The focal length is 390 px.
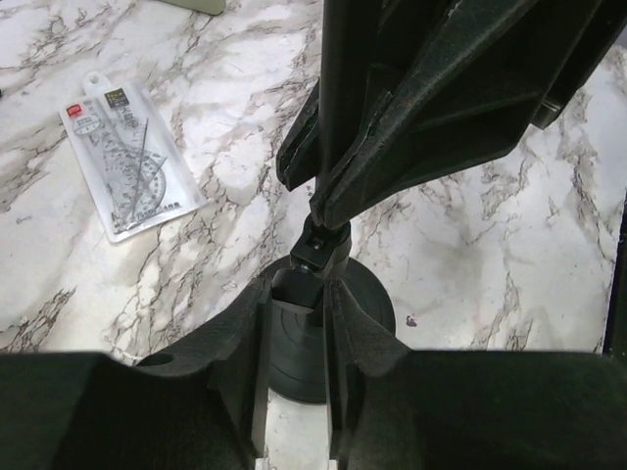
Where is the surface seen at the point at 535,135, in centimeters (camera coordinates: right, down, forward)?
(22.5, -10.7, 39.1)

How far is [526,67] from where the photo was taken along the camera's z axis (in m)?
0.118

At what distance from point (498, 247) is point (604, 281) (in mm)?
91

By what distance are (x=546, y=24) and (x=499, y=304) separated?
239mm

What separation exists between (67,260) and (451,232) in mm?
314

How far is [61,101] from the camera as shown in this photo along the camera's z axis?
0.375m

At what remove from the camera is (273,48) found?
0.431 metres

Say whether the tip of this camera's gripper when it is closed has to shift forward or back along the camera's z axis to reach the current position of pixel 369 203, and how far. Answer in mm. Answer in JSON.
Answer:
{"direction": "back", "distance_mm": 29}

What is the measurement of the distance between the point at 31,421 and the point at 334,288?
101mm

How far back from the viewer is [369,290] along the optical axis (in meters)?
0.287

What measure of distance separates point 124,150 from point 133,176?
0.108ft

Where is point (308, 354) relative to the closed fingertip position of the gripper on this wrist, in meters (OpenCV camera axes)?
(0.001, 0.060, 0.114)

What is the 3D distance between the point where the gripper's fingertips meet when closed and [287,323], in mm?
128

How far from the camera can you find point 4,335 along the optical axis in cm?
26.8

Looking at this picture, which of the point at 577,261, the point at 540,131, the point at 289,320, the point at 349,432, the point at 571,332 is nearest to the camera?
the point at 349,432

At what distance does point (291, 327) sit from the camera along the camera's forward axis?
0.882 feet

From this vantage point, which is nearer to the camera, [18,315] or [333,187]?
[333,187]

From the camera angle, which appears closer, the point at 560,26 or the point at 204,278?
the point at 560,26

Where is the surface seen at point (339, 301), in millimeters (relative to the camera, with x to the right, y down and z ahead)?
(7, 18, 114)

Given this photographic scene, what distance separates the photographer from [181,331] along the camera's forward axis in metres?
0.278

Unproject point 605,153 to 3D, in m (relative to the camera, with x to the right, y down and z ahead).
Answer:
(0.294, -0.088, 0.386)

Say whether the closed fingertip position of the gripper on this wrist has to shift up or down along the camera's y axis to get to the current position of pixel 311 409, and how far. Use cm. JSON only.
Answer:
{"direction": "down", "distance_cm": 9.6}

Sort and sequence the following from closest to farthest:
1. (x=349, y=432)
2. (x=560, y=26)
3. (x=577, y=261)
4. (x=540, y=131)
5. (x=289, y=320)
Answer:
(x=349, y=432) → (x=560, y=26) → (x=289, y=320) → (x=577, y=261) → (x=540, y=131)

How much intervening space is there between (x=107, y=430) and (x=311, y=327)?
239mm

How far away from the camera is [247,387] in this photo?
86 millimetres

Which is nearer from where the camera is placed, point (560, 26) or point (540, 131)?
point (560, 26)

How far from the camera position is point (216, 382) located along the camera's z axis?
2.35 inches
